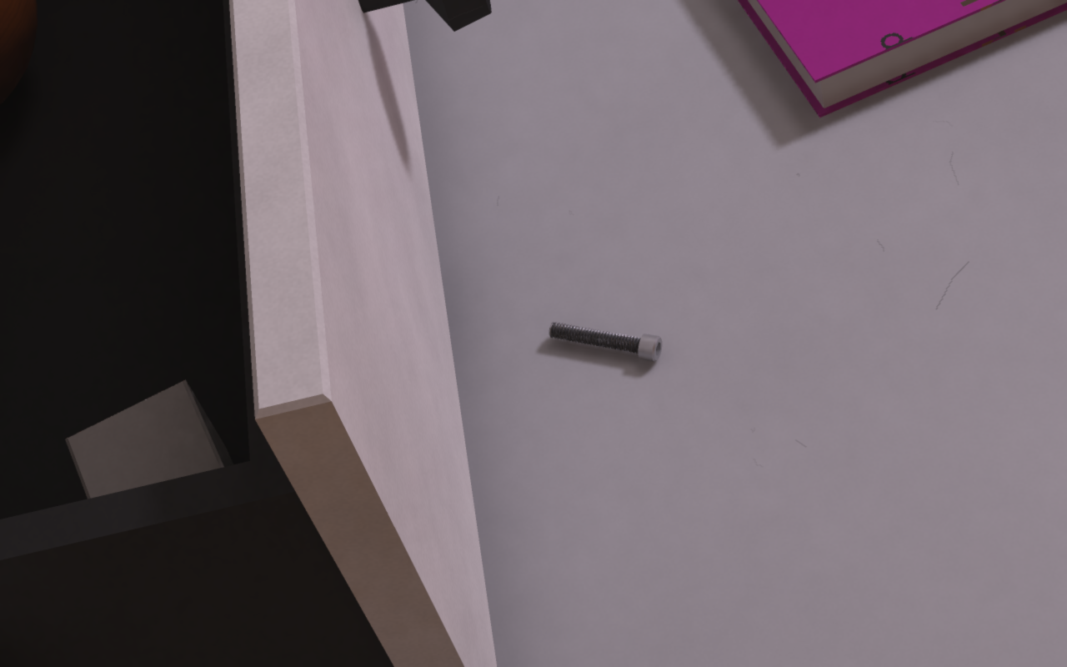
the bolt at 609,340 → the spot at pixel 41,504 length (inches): 5.4
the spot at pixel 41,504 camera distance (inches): 18.0
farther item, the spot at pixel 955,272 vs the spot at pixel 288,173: spot at pixel 955,272
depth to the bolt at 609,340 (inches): 18.4
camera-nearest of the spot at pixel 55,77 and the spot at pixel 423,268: spot at pixel 423,268
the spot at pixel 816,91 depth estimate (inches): 19.7
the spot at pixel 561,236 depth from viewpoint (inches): 19.5
